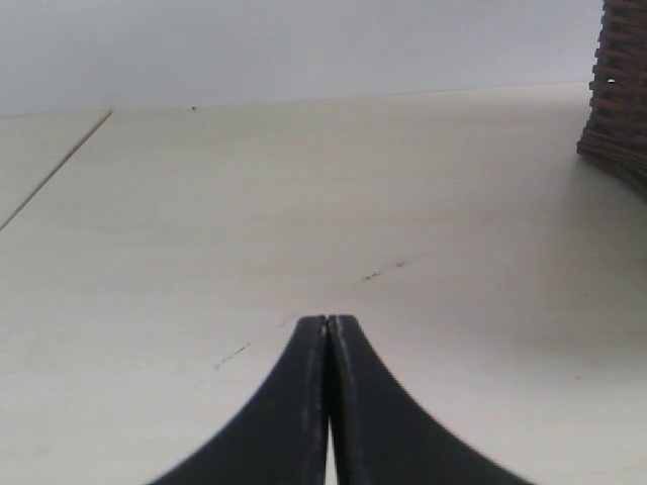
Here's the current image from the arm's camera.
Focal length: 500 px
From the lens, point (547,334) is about 31.5 centimeters away.
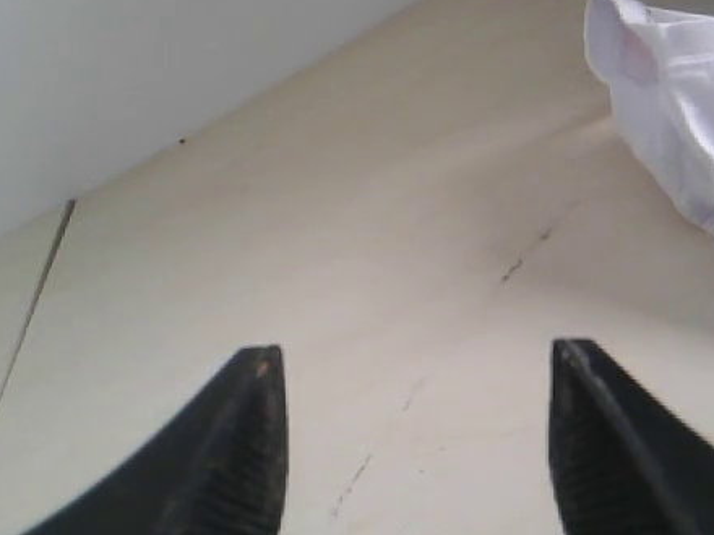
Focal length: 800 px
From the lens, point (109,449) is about 46.4 centimeters away.
